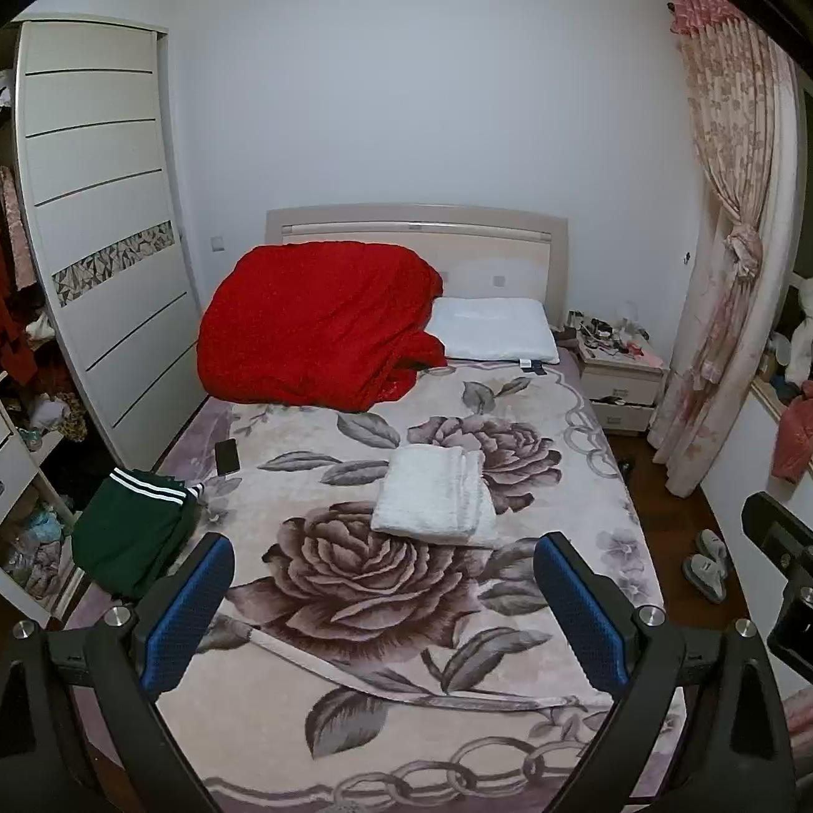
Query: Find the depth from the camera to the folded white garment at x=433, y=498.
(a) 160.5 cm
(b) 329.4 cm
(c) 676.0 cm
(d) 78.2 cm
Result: d
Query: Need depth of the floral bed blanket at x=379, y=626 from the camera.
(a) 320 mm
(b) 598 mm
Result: b
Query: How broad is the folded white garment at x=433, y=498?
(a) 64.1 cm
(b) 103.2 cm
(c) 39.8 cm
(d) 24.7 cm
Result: d
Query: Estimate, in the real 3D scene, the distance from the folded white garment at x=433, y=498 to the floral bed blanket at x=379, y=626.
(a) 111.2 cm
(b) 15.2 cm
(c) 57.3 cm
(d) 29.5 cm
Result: d
